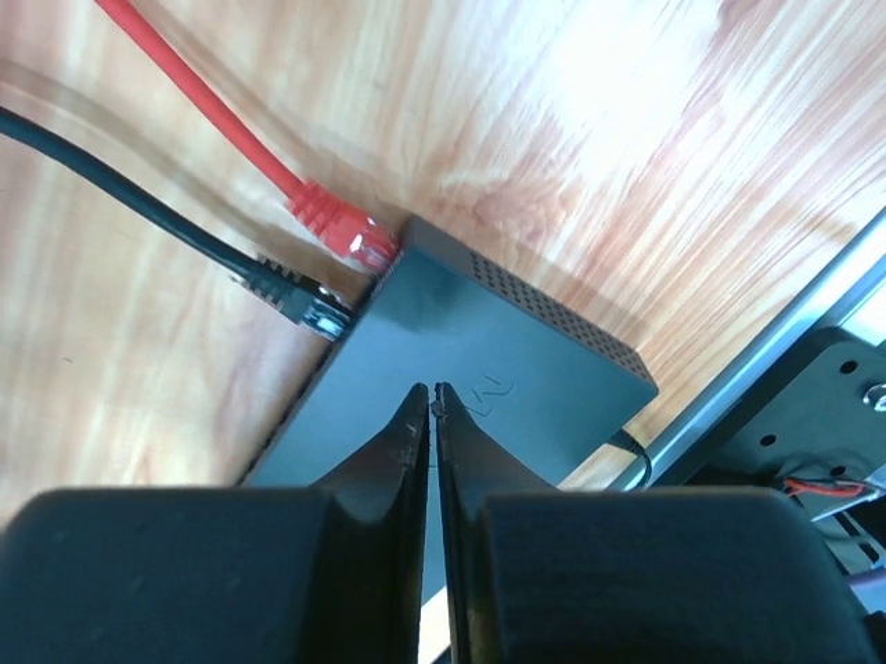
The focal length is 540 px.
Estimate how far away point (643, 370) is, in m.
0.185
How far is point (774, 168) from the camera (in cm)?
16.5
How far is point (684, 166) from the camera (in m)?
0.165
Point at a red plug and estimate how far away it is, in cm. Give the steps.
Location: (342, 227)
Endpoints: (298, 191), (388, 263)
Size in pixels = √((388 − 298)² + (263 − 191)²) = 115 px
True size ≈ 3.3 cm
Distance = focal length × true size / size in pixels = 540 × 3.3 / 115 = 15.5 cm
